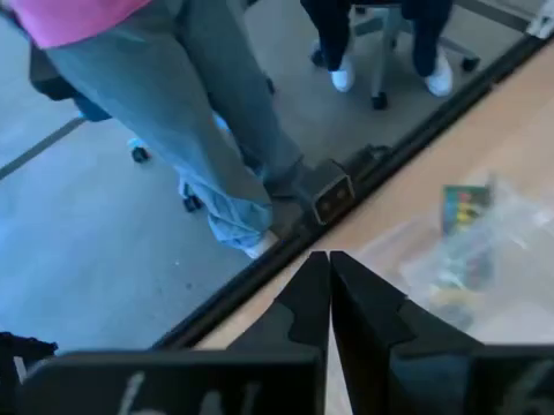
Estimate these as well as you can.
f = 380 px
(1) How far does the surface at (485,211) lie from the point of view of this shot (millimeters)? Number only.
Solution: 227
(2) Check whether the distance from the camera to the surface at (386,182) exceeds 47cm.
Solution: no
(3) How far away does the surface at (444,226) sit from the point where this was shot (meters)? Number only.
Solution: 0.23
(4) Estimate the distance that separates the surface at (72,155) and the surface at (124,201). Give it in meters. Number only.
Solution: 0.43
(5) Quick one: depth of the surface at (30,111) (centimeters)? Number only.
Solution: 195
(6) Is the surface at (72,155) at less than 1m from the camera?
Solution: no
